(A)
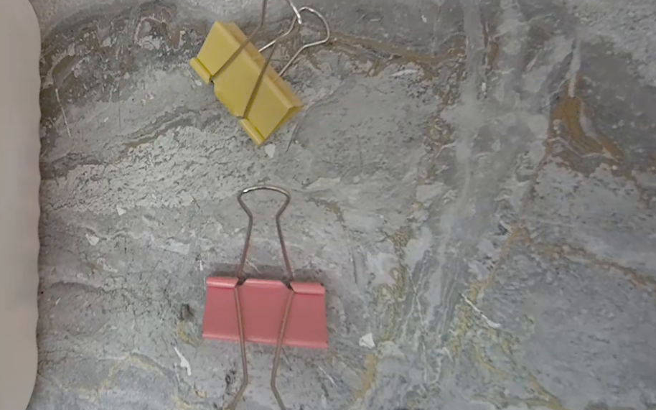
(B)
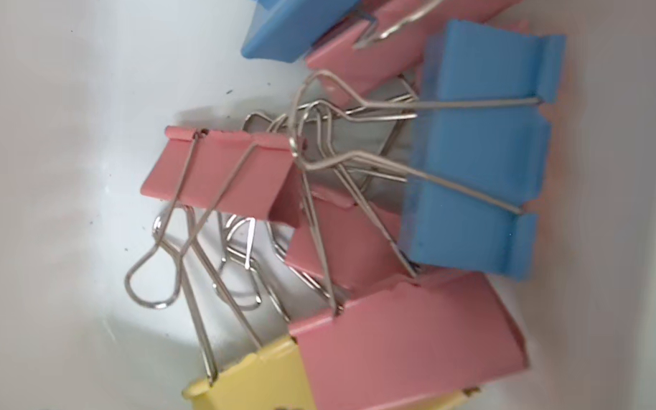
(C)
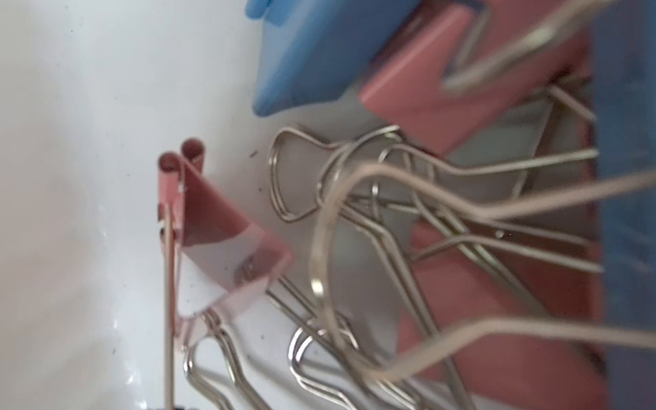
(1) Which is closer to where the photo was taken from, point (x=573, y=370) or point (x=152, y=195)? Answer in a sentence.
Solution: Between point (x=573, y=370) and point (x=152, y=195), the one more in the foreground is point (x=573, y=370).
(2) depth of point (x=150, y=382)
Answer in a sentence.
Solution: The depth of point (x=150, y=382) is 137 mm.
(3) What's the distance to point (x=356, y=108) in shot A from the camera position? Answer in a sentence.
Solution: Point (x=356, y=108) in shot A is at a depth of 232 mm.
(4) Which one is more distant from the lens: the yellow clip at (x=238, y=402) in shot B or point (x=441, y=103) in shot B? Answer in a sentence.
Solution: Given the yellow clip at (x=238, y=402) in shot B and point (x=441, y=103) in shot B, the farther one from the lens is the yellow clip at (x=238, y=402) in shot B.
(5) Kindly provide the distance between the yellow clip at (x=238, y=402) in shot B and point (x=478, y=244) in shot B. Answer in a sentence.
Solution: Measured point to point, the yellow clip at (x=238, y=402) in shot B and point (x=478, y=244) in shot B are 87 mm apart.
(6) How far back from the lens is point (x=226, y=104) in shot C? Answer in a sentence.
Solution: The distance from the camera to point (x=226, y=104) in shot C is 109 mm.
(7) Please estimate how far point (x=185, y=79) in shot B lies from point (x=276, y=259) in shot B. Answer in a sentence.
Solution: distance from point (x=185, y=79) in shot B to point (x=276, y=259) in shot B is roughly 67 mm
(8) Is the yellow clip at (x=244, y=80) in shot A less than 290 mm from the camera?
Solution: Yep.
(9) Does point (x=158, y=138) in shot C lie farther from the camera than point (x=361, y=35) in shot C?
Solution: Yep.
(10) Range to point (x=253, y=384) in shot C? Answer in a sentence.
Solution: Point (x=253, y=384) in shot C has a depth from the camera of 128 mm.
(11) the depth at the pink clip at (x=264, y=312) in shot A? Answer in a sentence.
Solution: From the lens, the pink clip at (x=264, y=312) in shot A is about 211 mm away.
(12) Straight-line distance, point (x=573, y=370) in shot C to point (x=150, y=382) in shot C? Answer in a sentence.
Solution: Point (x=573, y=370) in shot C and point (x=150, y=382) in shot C sit about 101 mm from each other.
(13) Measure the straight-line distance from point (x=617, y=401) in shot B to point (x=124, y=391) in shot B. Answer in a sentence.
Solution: Point (x=124, y=391) in shot B lies at a distance from point (x=617, y=401) in shot B of about 149 mm.
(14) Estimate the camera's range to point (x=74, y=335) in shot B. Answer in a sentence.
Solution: Point (x=74, y=335) in shot B lies at roughly 166 mm from the camera.
